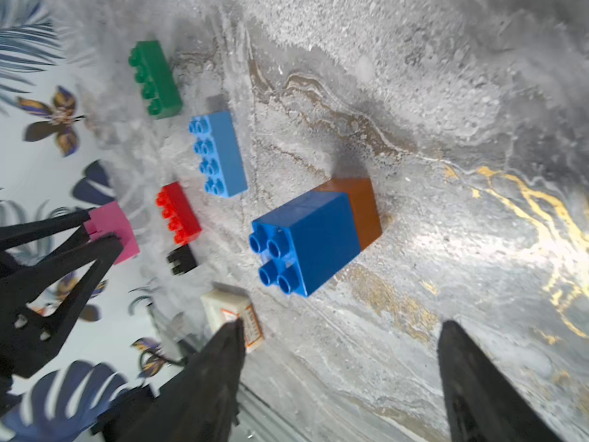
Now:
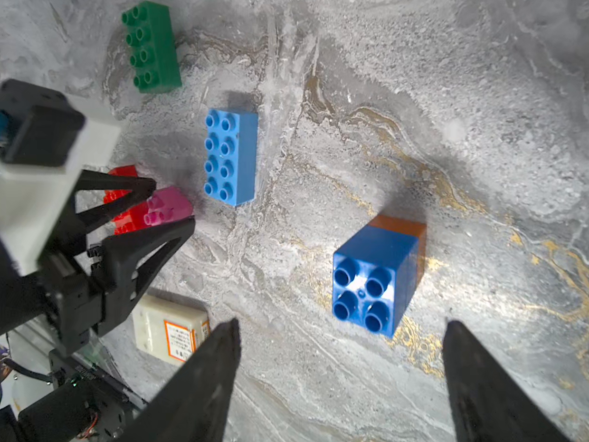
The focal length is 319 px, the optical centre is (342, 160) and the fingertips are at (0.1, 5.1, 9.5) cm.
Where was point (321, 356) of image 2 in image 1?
[330, 329]
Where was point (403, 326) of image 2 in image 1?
[381, 290]
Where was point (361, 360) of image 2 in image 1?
[360, 330]
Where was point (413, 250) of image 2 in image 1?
[336, 208]
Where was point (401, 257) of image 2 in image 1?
[307, 215]
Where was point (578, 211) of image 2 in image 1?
[503, 122]
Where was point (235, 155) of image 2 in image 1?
[215, 153]
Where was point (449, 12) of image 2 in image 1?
out of view
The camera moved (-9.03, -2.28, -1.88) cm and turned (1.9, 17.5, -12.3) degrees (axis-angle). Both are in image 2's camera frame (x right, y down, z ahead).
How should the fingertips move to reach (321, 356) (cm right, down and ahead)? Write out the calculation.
In image 1: (330, 329)
Lens distortion: small
With the camera's turn undone = (330, 329) rotated by (-1.9, -17.5, 12.3) degrees = (186, 339)
Disparity in x = 186 - 321 = -135 px
Pixels from centre = 186 - 342 = -156 px
Depth = (focal length * move right - pixels from centre * move ahead) / disparity = (319 * (-9.03) - (-156) * (-1.88)) / (-135) = (-2880.57 - 293.28) / (-135) = -3173.85 / (-135) = 23.5 cm
Right of the camera ≈ -1.5 cm
Down from the camera ≈ 13.5 cm
Offset = (right, down, depth) - fingertips = (-1.5, 13.5, 23.5) - (0.1, 5.1, 9.5) = (-1.6, 8.4, 14.0) cm
If I closed now, would that point be between the fingertips? no
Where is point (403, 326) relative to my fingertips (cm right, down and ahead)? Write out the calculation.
In image 1: (381, 290)
Lens distortion: small
With the camera's turn undone = (381, 290) rotated by (-1.9, -17.5, 12.3) degrees = (252, 301)
Disparity in x = 252 - 403 = -151 px
Pixels from centre = 252 - 342 = -90 px
Depth = (focal length * move right - pixels from centre * move ahead) / disparity = (319 * (-9.03) - (-90) * (-1.88)) / (-151) = (-2880.57 - 169.2) / (-151) = -3049.77 / (-151) = 20.2 cm
Right of the camera ≈ 3.9 cm
Down from the camera ≈ 9.8 cm
Offset = (right, down, depth) - fingertips = (3.9, 9.8, 20.2) - (0.1, 5.1, 9.5) = (3.8, 4.7, 10.7) cm
If I closed now, would that point be between the fingertips? no
